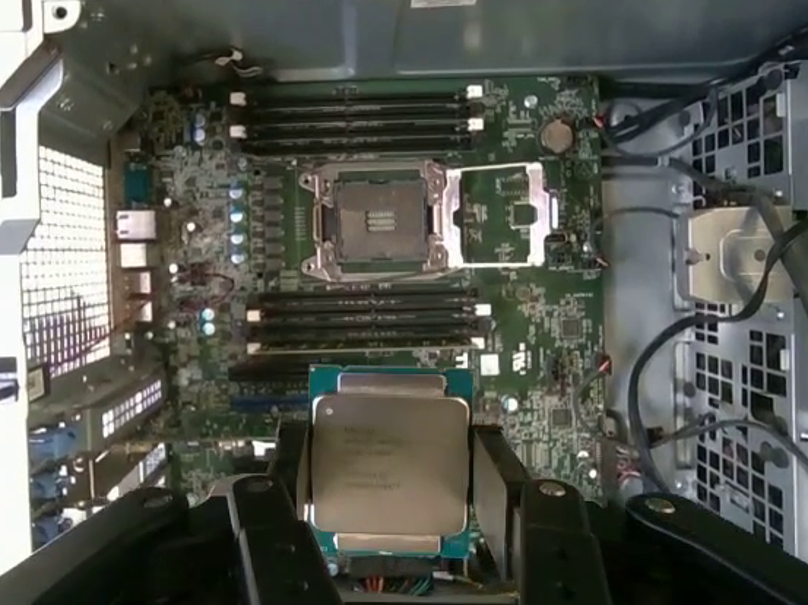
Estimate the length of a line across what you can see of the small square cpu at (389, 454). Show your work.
Real size ~ 5.0 cm
Edge pixels: (388, 553), (391, 369)
Size in the image = sqrt((391 - 388)**2 + (553 - 369)**2) = 184 px
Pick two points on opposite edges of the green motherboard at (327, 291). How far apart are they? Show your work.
Real size ~ 28.3 cm
Edge pixels: (165, 295), (601, 286)
Size in the image = sqrt((601 - 165)**2 + (295 - 286)**2) = 436 px
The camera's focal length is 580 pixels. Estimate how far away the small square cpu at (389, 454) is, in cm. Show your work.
Depth = focal length * real size / size in the image = 580 * 5.0 / 184 = 15.8 cm
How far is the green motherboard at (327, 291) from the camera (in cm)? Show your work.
Depth = focal length * real size / size in the image = 580 * 28.3 / 436 = 37.6 cm
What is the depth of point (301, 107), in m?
0.372
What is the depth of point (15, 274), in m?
0.227
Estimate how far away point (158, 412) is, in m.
0.360
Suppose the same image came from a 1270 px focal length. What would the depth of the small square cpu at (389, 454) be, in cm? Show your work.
Depth = focal length * real size / size in the image = 1270 * 5.0 / 184 = 34.5 cm
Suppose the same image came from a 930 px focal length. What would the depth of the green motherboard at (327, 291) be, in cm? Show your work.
Depth = focal length * real size / size in the image = 930 * 28.3 / 436 = 60.4 cm
